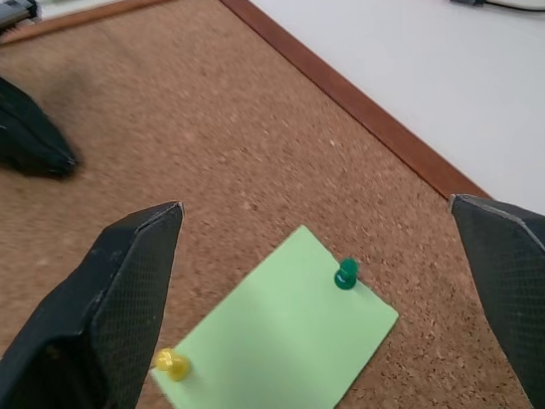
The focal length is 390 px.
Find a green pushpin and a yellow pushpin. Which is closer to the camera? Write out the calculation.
Green pushpin: pixel (346, 276), depth ≈ 14.5 cm
Yellow pushpin: pixel (171, 363), depth ≈ 12.2 cm
Depths: 12.2 < 14.5
Closer: yellow pushpin
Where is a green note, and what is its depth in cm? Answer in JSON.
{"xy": [280, 314], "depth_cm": 14.3}
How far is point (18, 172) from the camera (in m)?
0.182
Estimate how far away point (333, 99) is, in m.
0.221
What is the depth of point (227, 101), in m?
0.219
